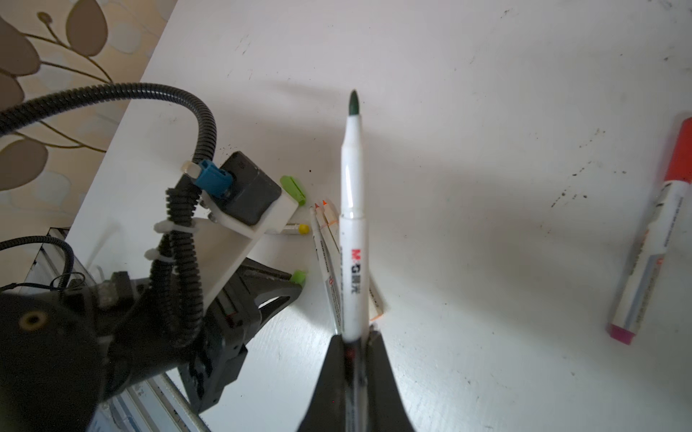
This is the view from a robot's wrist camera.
Which is the more distant of the point at (616,232) and the point at (146,132)?
A: the point at (616,232)
B: the point at (146,132)
B: the point at (146,132)
How much deeper does the point at (162,55) sit in the image than the point at (524,384)?
A: 0.090 m
B: 0.178 m
C: 0.350 m
C: 0.350 m
how far apart the point at (616,232) and the point at (162,55)
A: 1.403 m
B: 0.411 m
C: 0.759 m
D: 2.594 m
C: 0.759 m
